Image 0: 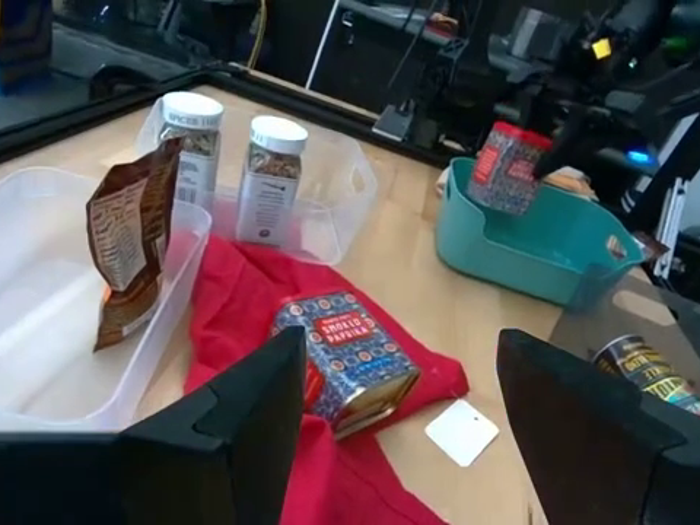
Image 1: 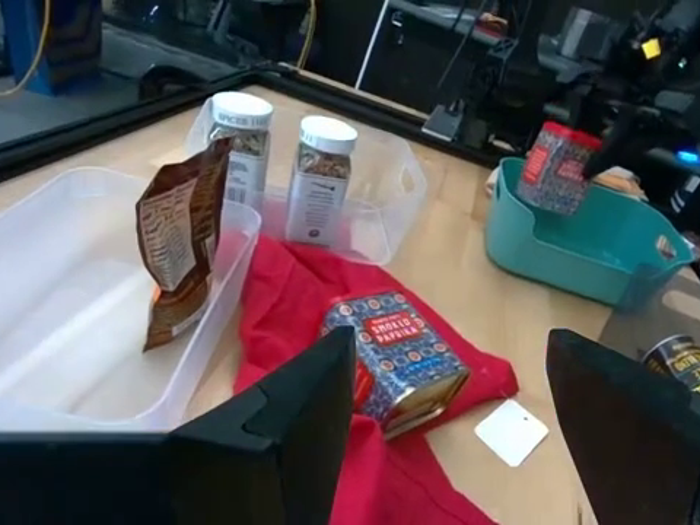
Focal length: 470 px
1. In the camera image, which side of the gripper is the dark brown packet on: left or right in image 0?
Left
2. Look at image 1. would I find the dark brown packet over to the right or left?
Left
